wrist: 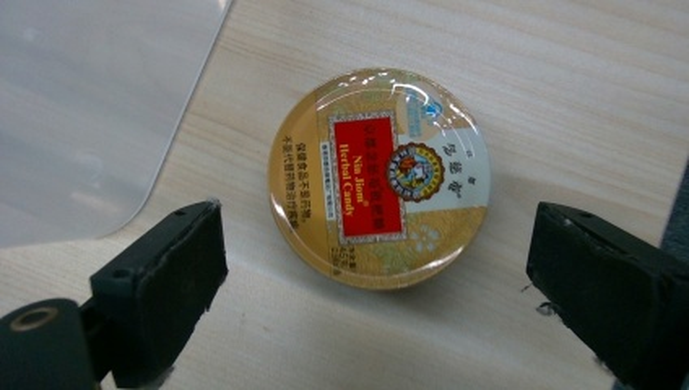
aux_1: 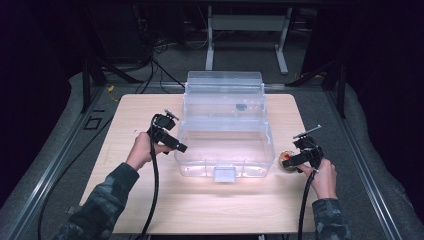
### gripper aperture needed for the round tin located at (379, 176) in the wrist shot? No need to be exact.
69 mm.

